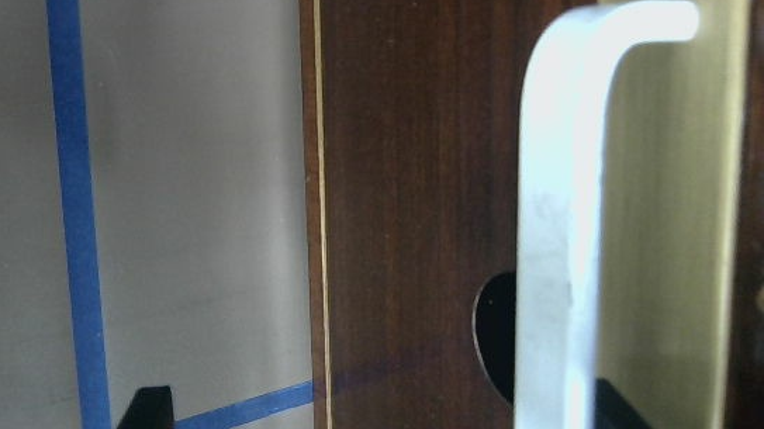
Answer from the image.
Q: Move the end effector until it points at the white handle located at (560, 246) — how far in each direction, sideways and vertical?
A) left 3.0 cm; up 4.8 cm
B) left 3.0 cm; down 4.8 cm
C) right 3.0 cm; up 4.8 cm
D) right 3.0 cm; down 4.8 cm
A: C) right 3.0 cm; up 4.8 cm
